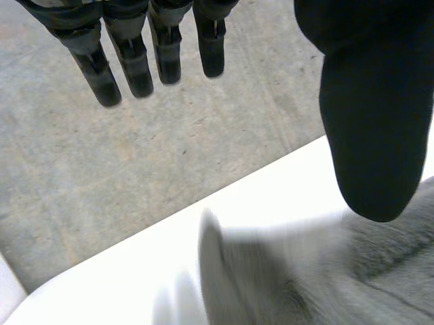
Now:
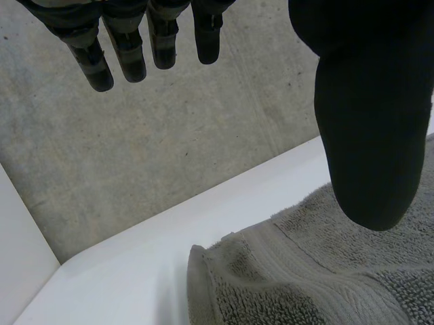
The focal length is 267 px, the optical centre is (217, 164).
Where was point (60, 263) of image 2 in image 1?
[28, 292]
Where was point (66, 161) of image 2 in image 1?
[35, 163]
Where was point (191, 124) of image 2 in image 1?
[189, 117]
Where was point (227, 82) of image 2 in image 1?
[231, 67]
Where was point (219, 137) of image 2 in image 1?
[222, 131]
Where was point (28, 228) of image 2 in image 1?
out of view
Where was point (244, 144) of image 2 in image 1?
[252, 139]
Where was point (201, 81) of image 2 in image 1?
[199, 65]
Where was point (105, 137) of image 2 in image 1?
[84, 133]
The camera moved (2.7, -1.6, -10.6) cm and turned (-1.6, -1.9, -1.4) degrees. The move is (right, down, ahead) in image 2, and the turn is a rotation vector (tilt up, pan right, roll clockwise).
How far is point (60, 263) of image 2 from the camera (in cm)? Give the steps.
In image 1: (28, 292)
Lens distortion: small
With the camera's turn undone = (28, 292) rotated by (1.6, 1.9, 1.4) degrees = (40, 276)
Parallax in x = 40 - 60 = -20 px
Pixels from centre = 40 - 217 = -177 px
Depth = (focal length * move right - pixels from centre * move ahead) / parallax = (267 * 2.7 - (-177) * (-10.6)) / (-20) = (720.9 - 1876.2) / (-20) = -1155.3 / (-20) = 57.8 cm
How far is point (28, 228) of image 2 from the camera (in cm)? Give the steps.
In image 1: out of view, so can't triangulate
Estimated depth ≈ 53.0 cm
